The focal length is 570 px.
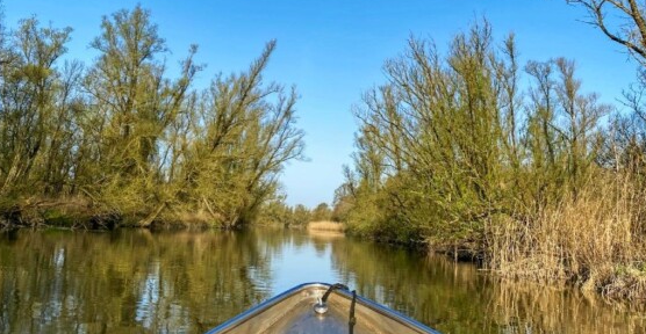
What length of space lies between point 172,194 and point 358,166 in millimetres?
11889

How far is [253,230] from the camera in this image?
1651 inches

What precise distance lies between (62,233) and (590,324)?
20.2 metres

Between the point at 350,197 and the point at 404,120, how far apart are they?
20.3 meters

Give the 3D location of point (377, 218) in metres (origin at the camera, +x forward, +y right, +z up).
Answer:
(30.89, 2.93, -2.81)

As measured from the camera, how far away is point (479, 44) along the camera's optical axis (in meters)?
17.7

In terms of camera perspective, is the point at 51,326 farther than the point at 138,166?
No

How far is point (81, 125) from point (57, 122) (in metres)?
1.08

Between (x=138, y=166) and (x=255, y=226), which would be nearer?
(x=138, y=166)

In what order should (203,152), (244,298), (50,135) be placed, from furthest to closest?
(203,152), (50,135), (244,298)

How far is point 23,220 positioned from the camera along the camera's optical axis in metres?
23.4

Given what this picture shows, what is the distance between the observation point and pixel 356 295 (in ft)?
11.7

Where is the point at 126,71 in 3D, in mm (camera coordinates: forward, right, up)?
(27621, -9724, 4732)

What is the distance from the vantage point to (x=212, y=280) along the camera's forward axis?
10760 mm

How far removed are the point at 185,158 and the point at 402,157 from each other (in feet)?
52.7

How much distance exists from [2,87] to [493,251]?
20457mm

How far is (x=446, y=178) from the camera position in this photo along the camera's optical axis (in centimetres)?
1644

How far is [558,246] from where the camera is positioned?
1267 centimetres

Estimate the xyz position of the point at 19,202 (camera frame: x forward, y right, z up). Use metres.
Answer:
(22.41, -12.24, -1.43)

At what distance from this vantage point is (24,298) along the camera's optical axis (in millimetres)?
7550

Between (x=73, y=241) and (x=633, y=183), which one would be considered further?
(x=73, y=241)

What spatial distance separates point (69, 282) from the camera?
9.28 metres

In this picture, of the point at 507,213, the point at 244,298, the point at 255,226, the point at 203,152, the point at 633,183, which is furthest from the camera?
the point at 255,226
